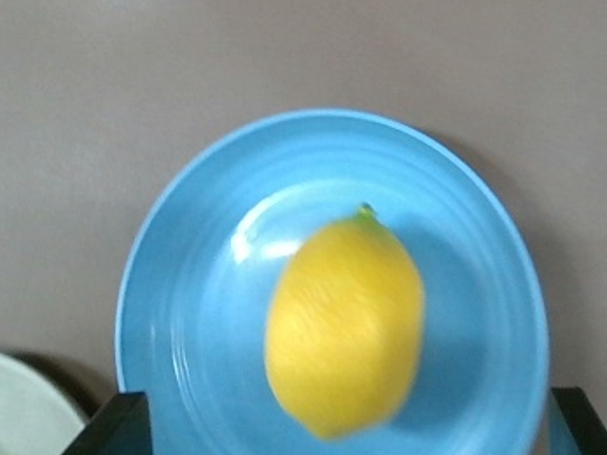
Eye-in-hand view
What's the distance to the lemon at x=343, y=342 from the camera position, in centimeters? 24.9 centimeters.
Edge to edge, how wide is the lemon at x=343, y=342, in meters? 0.067 meters.
